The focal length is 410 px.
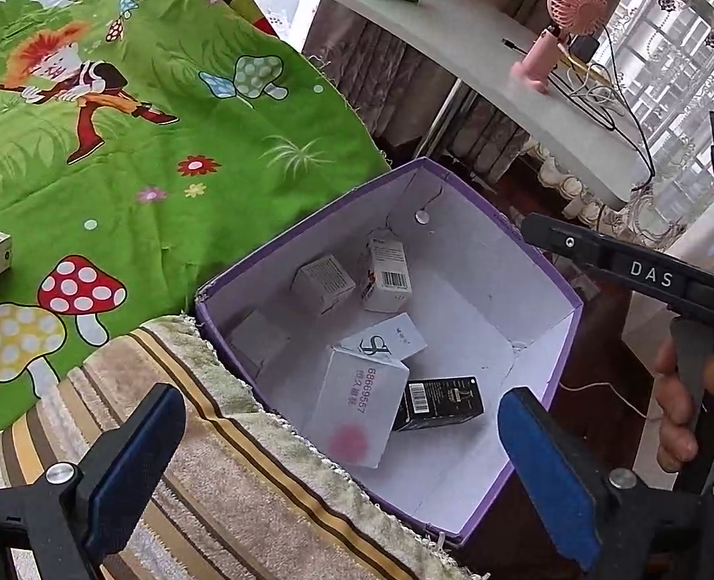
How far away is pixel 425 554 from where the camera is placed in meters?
0.158

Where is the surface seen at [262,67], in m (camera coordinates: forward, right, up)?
(0.377, -0.097, 0.231)

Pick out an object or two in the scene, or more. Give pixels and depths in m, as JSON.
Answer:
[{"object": "purple open box", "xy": [483, 209], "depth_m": 0.428}, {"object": "white curved desk", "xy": [502, 79], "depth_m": 0.454}, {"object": "striped cushion", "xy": [240, 533], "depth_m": 0.127}, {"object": "green cartoon sheet", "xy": [79, 144], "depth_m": 0.288}]

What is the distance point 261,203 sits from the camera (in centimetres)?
31.9

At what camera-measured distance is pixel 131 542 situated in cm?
11.0

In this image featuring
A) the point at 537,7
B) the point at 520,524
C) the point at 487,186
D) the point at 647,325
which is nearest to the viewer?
the point at 520,524

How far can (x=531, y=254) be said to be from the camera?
1.361ft

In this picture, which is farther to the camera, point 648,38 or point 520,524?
point 648,38

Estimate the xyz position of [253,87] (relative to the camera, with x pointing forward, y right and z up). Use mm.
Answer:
(384, -106, 210)

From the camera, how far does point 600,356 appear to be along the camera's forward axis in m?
1.244

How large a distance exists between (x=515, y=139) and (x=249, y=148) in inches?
51.43

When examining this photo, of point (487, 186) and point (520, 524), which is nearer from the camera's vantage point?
point (520, 524)

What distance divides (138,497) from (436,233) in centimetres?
44.2

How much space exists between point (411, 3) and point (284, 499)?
68.0 centimetres

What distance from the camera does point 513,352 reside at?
47.4cm

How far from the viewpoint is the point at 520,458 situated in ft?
0.309

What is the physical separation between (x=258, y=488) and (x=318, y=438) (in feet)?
0.536

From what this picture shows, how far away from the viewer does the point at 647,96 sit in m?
1.189
